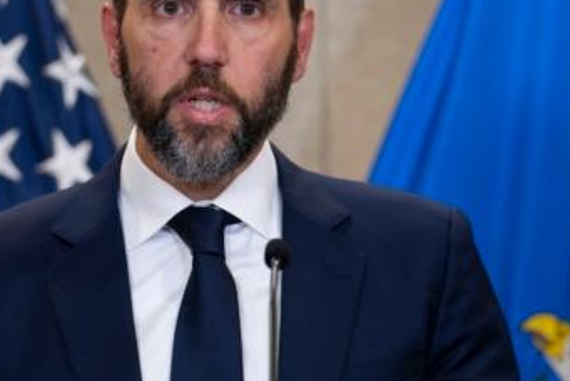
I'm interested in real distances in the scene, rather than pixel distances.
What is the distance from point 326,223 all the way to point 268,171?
12 cm

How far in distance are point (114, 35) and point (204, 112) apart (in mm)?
394

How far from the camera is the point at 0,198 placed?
6.28m

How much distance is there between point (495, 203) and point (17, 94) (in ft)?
3.58

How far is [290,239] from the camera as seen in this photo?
386cm

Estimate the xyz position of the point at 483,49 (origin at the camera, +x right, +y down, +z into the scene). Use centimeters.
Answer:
(42, -30, 609)

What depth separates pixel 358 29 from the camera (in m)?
7.44

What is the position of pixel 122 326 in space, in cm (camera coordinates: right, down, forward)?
(-21, 17, 367)

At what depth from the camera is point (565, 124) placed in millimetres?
5863

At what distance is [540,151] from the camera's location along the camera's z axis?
5929 mm

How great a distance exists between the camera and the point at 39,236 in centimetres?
396

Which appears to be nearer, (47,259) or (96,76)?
(47,259)

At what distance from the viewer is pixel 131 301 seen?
373 cm

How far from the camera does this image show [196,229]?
3.78m

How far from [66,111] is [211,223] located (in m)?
2.63

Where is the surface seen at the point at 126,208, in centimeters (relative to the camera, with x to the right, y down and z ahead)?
(-22, 2, 401)

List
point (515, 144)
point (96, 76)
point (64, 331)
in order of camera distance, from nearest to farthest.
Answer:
point (64, 331), point (515, 144), point (96, 76)

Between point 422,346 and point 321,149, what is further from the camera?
point 321,149

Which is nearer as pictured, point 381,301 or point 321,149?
point 381,301

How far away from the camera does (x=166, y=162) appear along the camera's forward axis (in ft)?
12.5

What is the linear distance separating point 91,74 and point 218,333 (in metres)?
3.29

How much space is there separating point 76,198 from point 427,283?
0.53 metres

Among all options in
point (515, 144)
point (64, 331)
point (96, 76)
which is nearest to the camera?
point (64, 331)
